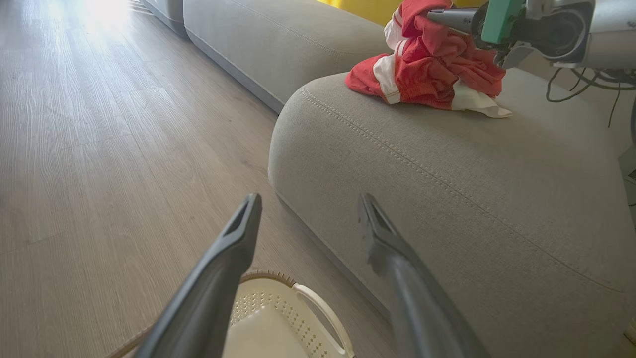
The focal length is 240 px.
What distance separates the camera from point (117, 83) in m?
0.978

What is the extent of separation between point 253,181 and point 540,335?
2.112 ft

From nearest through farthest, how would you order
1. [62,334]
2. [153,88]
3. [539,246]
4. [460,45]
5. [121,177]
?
[539,246], [460,45], [62,334], [121,177], [153,88]

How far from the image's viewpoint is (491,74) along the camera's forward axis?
0.344 meters

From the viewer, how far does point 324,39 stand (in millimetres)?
698

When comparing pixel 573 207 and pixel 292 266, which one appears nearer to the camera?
pixel 573 207

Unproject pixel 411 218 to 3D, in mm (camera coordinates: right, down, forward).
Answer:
(127, 61, 321)

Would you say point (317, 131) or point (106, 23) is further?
point (106, 23)

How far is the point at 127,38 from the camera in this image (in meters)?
1.374

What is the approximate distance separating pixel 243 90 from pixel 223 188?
0.631m

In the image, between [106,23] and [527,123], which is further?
[106,23]

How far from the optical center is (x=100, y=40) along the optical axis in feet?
4.208

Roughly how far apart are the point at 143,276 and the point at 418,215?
1.681 ft

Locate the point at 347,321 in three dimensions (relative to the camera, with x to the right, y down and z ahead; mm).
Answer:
(61, 296, 475)

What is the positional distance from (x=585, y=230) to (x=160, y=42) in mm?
1882

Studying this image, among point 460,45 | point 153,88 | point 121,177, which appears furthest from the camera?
point 153,88

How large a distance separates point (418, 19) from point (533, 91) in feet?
2.056

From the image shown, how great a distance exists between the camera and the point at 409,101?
14.69 inches

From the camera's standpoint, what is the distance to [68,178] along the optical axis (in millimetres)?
593

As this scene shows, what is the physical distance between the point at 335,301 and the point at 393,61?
460mm

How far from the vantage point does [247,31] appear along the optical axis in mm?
901

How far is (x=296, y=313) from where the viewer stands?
0.371 m

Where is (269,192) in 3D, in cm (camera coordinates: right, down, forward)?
(-13.2, 5.6, 68.4)
